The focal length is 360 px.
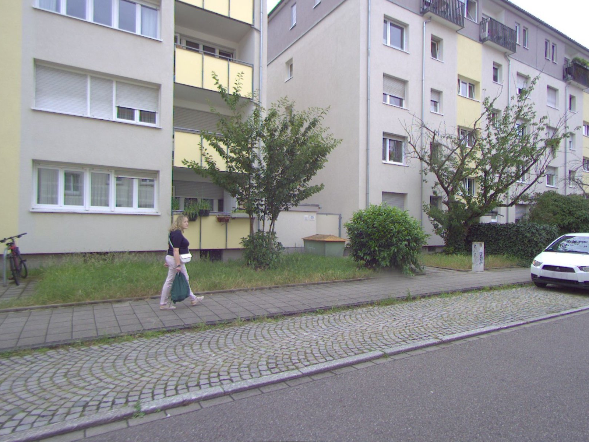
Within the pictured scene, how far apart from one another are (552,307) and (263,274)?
248 inches

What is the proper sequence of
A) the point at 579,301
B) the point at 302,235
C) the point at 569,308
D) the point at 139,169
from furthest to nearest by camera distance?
1. the point at 302,235
2. the point at 139,169
3. the point at 579,301
4. the point at 569,308

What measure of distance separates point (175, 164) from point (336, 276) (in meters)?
6.77

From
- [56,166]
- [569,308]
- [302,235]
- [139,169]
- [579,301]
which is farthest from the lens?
[302,235]

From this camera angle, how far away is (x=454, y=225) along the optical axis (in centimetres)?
1616

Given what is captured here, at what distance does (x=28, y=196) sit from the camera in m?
10.5

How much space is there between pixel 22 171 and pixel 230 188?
5852 millimetres

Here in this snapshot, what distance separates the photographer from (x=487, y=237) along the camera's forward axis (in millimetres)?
15972

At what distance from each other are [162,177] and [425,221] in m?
13.4

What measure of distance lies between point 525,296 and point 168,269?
7835 mm

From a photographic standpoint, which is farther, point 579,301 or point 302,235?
point 302,235

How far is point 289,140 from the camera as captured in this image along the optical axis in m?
10.5

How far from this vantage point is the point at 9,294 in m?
6.77

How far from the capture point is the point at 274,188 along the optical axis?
1012cm

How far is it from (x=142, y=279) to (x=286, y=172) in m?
4.43

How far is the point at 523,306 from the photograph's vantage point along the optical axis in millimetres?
7338

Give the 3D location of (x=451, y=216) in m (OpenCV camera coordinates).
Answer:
(6.65, -0.18, 15.34)

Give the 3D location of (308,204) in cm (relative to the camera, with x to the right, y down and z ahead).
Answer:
(61, -72, 1621)

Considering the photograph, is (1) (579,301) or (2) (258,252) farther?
(2) (258,252)

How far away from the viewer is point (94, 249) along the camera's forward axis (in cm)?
1106

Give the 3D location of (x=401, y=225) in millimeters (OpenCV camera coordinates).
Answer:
(3168, 133, 10716)

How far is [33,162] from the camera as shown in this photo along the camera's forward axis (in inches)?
415

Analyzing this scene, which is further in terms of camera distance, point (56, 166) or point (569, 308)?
point (56, 166)
